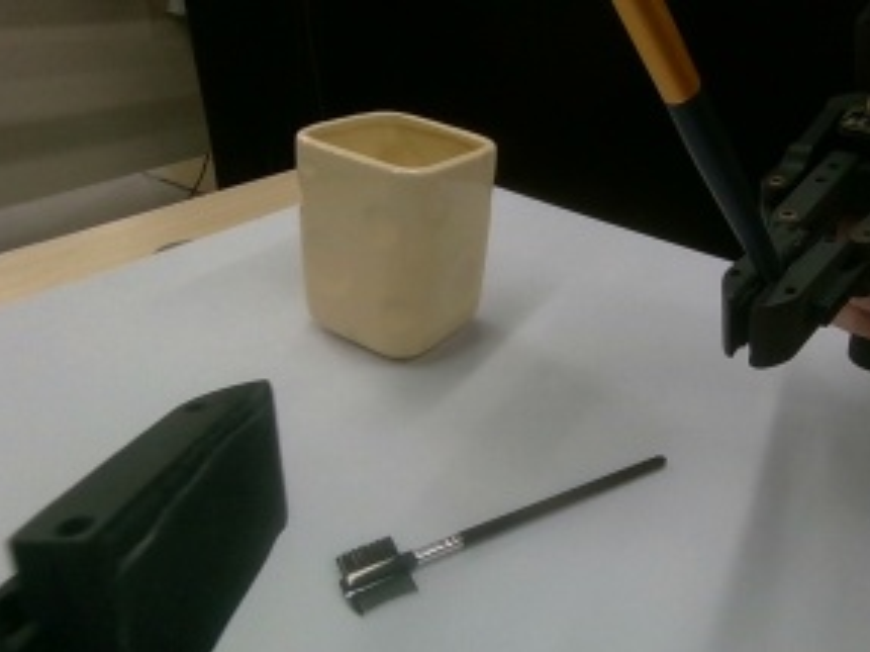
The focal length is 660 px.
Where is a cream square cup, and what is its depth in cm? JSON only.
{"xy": [395, 171], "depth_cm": 29.9}
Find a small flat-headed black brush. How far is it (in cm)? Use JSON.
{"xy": [374, 568], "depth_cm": 24.8}
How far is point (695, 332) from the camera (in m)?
0.44
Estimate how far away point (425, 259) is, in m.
0.33
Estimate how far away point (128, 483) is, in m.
0.06
